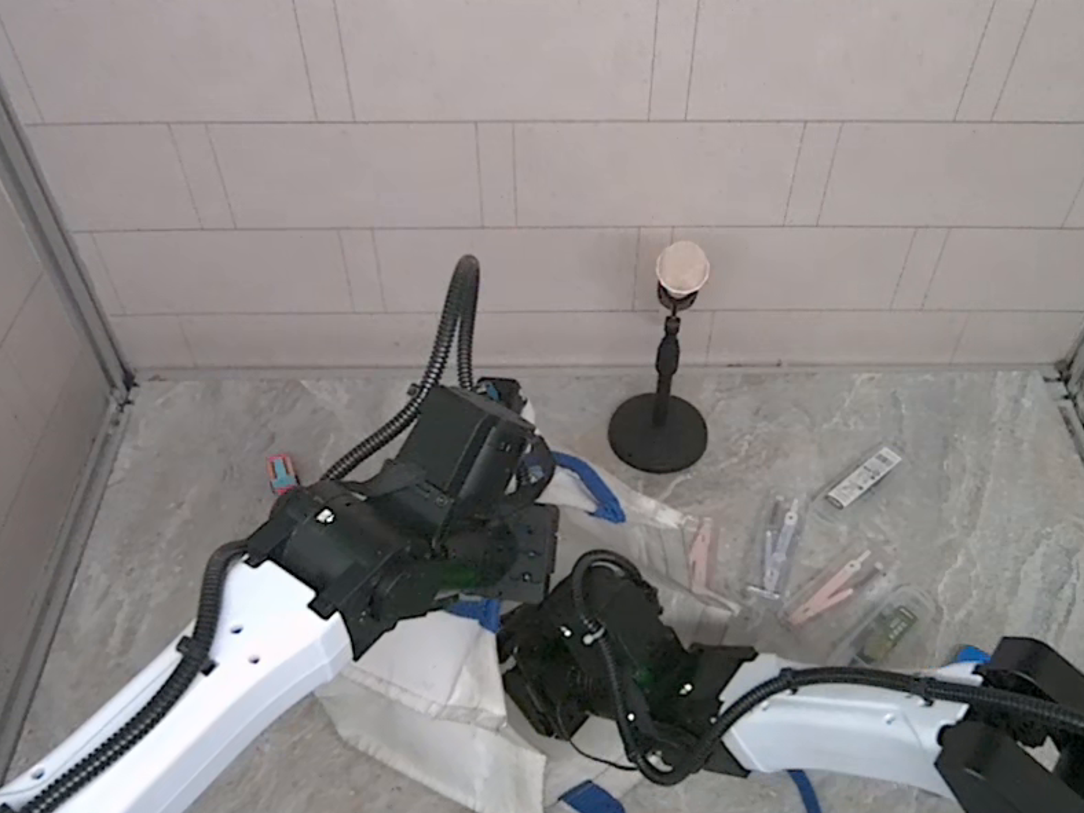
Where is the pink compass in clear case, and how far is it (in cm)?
(826, 596), 101.6 cm
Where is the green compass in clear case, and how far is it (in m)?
(889, 633), 0.981 m
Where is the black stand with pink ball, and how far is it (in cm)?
(662, 429), 115.2 cm
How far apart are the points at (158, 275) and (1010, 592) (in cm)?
98.4
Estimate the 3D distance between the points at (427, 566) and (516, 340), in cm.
73.4
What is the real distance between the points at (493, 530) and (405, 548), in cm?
13.5
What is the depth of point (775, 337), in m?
1.229
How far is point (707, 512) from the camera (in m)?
1.088
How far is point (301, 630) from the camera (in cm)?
47.6
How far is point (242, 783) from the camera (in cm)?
89.7
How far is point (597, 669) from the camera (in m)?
0.685
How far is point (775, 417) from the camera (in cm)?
118.8
